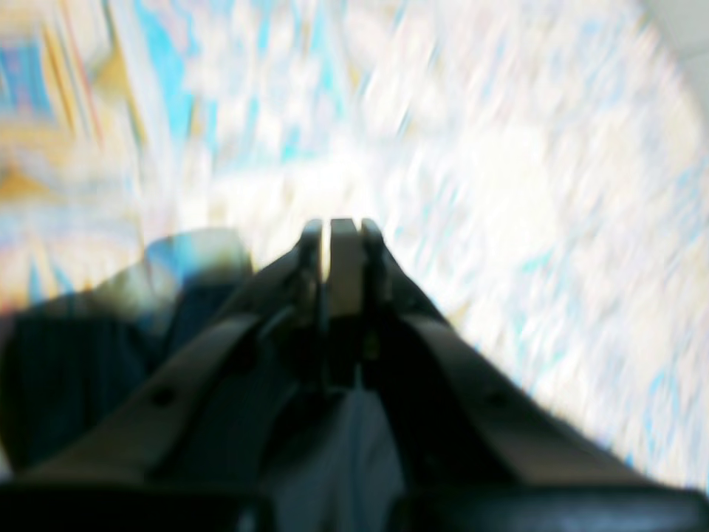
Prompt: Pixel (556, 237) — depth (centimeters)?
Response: Looks like 29.9 centimeters.

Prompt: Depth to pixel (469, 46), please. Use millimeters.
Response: Somewhere near 256 millimeters.

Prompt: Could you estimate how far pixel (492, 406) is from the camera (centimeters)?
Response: Roughly 6.3 centimeters.

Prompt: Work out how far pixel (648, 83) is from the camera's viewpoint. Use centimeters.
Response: It's about 43.7 centimeters away.

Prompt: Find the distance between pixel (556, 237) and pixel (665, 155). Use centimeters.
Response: Roughly 26.7 centimeters.

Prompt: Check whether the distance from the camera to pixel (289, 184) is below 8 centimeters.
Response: no

